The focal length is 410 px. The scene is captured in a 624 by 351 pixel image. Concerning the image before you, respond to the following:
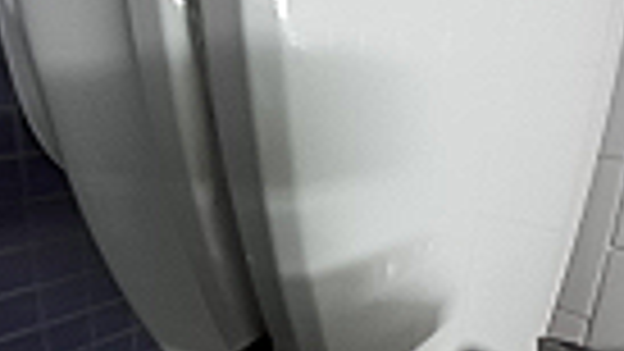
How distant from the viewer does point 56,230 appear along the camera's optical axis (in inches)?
19.69

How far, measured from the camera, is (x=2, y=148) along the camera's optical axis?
0.450 meters

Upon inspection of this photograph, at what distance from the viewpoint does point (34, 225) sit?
1.581 feet

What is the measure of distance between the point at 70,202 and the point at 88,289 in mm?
120

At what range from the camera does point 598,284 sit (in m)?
0.371

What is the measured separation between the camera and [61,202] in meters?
0.498

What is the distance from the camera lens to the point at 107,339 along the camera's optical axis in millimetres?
564

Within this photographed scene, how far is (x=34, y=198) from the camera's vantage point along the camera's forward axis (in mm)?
476

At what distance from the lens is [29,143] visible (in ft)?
1.534

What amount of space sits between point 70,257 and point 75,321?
88 millimetres

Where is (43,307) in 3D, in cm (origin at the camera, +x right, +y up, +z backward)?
(-32.7, -16.2, -50.3)

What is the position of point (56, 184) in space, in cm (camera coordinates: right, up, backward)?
(-29.9, -1.1, -49.1)

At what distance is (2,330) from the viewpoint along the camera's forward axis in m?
0.478

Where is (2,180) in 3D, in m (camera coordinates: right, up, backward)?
(-0.333, -0.006, -0.453)
